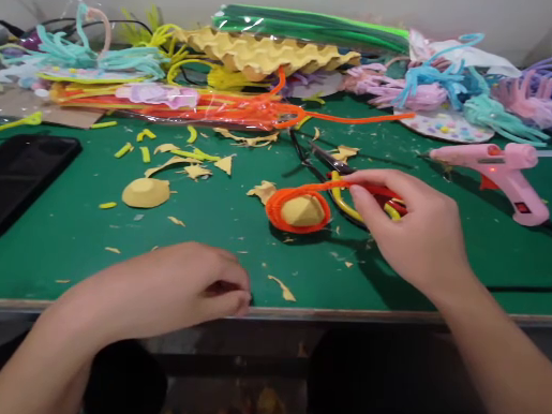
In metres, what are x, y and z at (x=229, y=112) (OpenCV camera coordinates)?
(-0.059, -0.157, 0.407)

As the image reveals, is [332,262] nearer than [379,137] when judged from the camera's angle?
Yes

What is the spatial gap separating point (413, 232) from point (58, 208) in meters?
0.314

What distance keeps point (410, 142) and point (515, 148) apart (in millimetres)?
141

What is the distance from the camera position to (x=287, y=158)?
0.401m

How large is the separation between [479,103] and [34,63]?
0.662 metres

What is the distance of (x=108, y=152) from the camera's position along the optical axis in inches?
15.11

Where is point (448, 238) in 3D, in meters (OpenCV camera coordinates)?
(0.111, 0.025, 0.235)

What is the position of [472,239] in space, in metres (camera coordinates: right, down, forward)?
(0.190, 0.038, 0.355)

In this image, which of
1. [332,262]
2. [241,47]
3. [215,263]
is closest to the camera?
[215,263]

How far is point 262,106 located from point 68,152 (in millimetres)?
232

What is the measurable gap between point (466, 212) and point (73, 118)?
49.0cm

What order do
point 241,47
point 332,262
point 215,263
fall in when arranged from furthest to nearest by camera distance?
1. point 241,47
2. point 332,262
3. point 215,263

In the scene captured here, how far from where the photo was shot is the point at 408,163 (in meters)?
0.416

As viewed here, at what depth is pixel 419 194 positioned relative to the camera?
23.6cm

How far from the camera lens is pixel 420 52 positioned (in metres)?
0.485

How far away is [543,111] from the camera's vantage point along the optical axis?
0.438m

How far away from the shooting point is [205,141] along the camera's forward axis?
41.0cm

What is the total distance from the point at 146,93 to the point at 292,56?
0.217 meters

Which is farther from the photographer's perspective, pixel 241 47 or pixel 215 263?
pixel 241 47

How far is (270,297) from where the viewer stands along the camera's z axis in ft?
0.958

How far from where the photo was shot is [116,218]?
1.075ft
